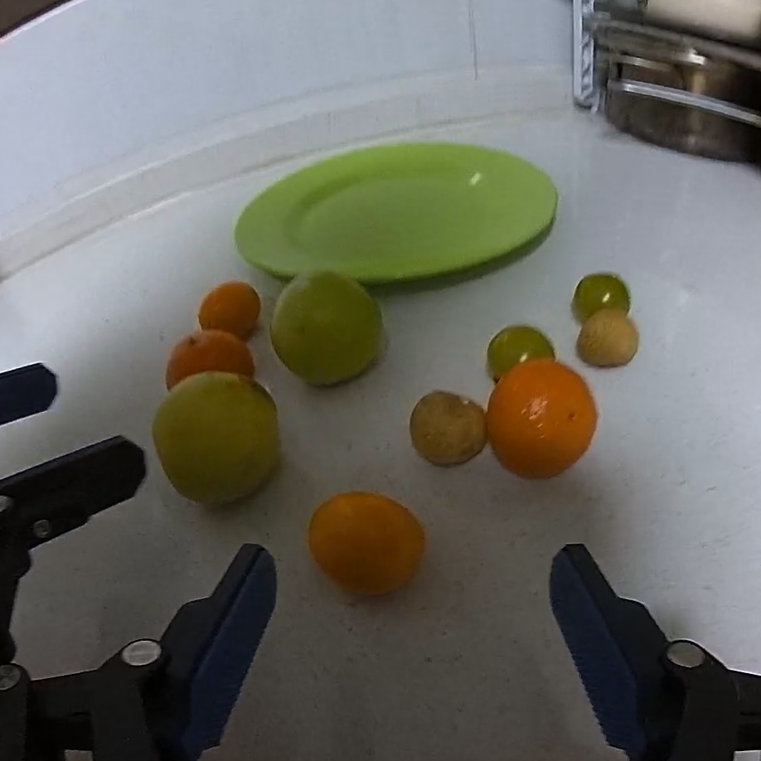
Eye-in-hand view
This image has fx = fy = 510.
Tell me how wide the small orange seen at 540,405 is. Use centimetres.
Around 3.9 centimetres, I'd say.
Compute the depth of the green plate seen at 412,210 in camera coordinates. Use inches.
It's about 13.4 inches away.
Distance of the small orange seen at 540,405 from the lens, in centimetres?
About 16.7 centimetres.
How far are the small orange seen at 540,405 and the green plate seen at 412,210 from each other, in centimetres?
Best guess: 22.8 centimetres.
